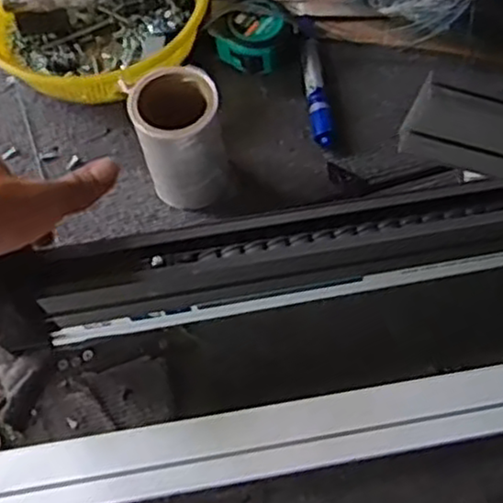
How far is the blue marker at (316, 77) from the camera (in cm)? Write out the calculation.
Edge pixels: (304, 17), (326, 150)
Real span parallel to the image plane ≈ 11.9 cm
Span in the image = √((326 - 304)² + (150 - 17)²) = 135 px
Focal length ≈ 700 px
Depth = focal length × real span / span in the image = 700 × 11.9 / 135 = 61.7 cm
